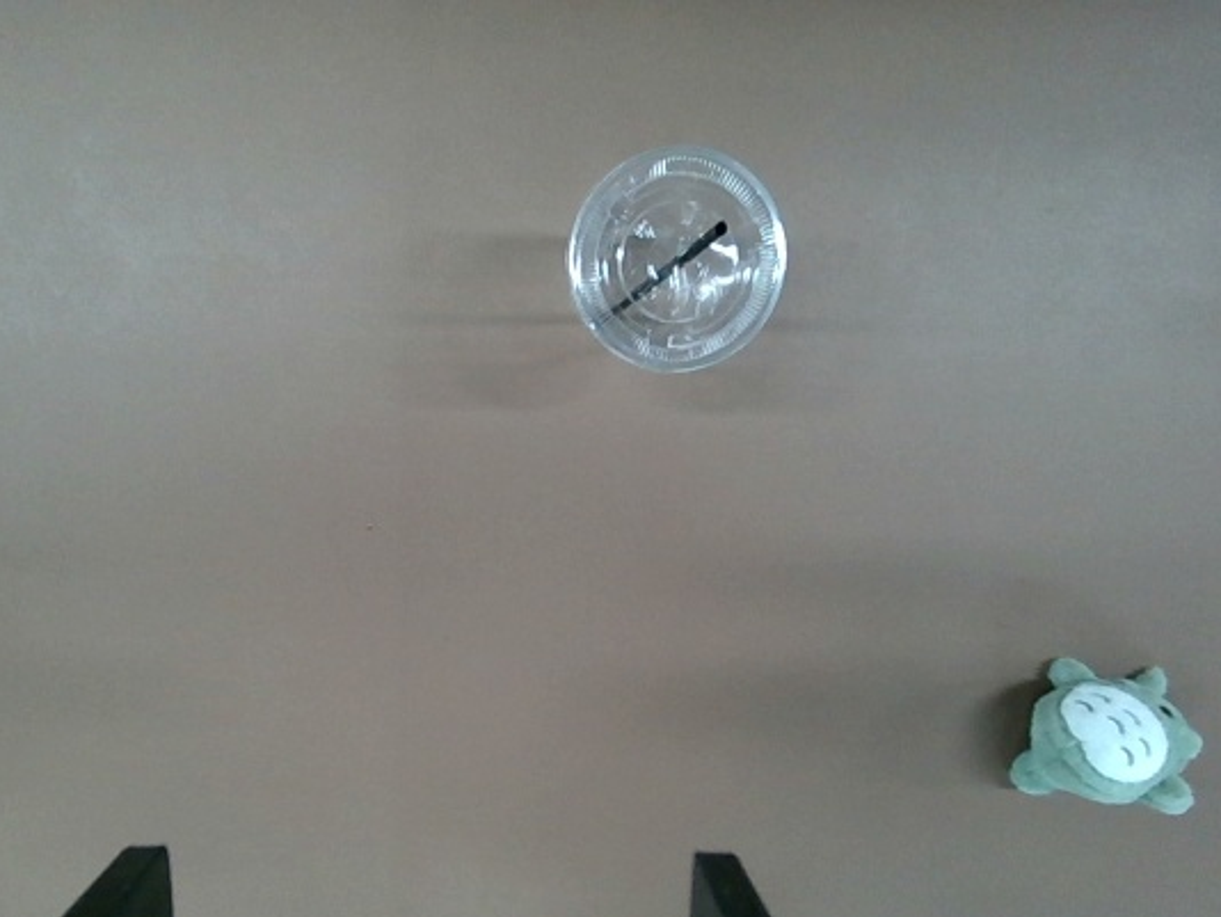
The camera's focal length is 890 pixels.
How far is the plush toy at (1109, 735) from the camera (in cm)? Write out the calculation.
Physical size ≈ 7.5 cm
Endpoints: (1100, 801), (1117, 681)
Apparent size = sqrt((1117 - 1100)^2 + (801 - 681)^2) = 121 px
Depth = focal length * physical size / apparent size = 890 * 7.5 / 121 = 55.2 cm
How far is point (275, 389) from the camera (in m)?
0.554
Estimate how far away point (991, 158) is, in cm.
52.0
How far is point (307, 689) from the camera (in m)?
0.596
